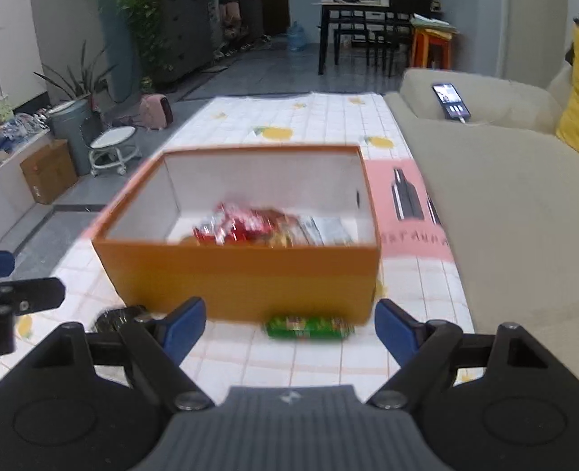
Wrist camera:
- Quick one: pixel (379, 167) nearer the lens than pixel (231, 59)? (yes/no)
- yes
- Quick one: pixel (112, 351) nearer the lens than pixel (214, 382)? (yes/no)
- yes
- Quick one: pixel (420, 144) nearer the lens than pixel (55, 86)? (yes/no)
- yes
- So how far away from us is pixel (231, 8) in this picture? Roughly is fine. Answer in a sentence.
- From the viewpoint of this photo, pixel (231, 8) is 441cm away.
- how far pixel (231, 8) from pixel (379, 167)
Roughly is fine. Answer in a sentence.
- A string stretched from pixel (231, 8) to pixel (379, 167) would measure 525cm.
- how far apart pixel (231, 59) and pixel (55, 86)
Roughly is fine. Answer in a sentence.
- The distance of pixel (231, 59) from pixel (55, 86) is about 284cm.
